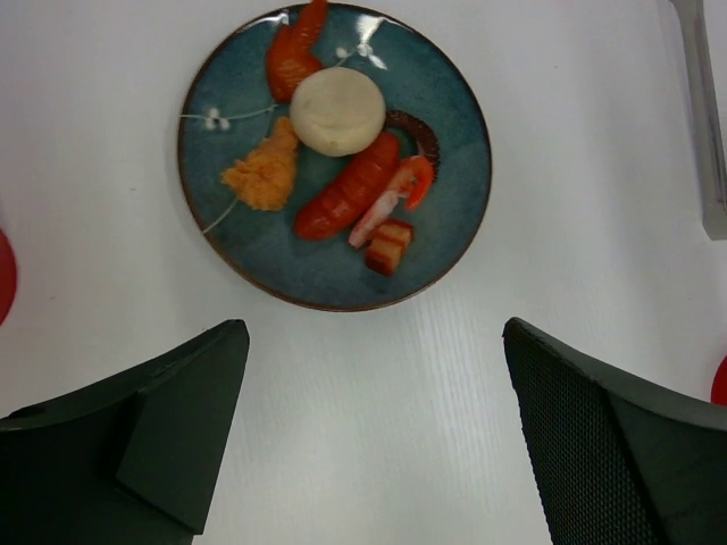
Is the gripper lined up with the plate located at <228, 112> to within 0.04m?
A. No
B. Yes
A. No

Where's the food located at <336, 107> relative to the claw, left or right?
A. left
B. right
A. left

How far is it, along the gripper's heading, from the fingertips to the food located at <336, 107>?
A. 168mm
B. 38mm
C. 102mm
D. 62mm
A. 168mm

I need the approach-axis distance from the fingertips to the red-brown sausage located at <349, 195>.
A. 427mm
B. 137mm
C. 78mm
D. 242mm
B. 137mm

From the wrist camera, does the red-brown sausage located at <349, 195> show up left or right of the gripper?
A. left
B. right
A. left

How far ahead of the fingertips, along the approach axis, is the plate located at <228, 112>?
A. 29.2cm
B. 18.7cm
B. 18.7cm

